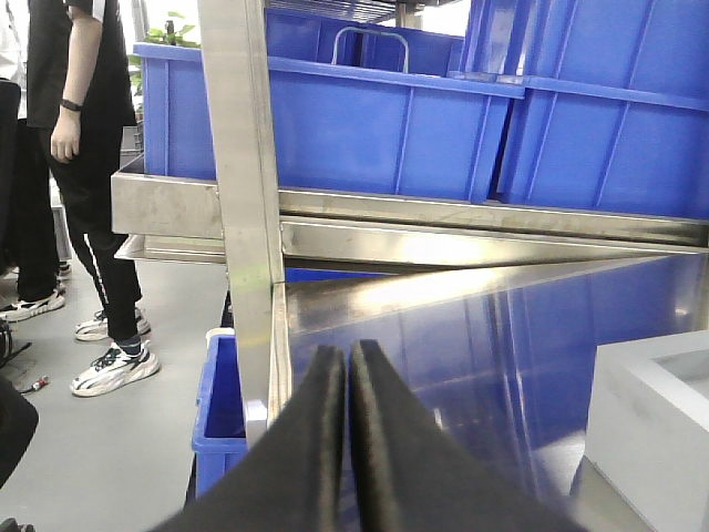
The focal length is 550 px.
Q1. What's the range from the camera to the person @ x=79, y=167? Answer 'NOT_FOUND' if you can't see it.
A1. 173.4 cm

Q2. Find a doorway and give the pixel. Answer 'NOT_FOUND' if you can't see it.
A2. NOT_FOUND

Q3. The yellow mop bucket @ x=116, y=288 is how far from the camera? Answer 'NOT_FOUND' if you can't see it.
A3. NOT_FOUND

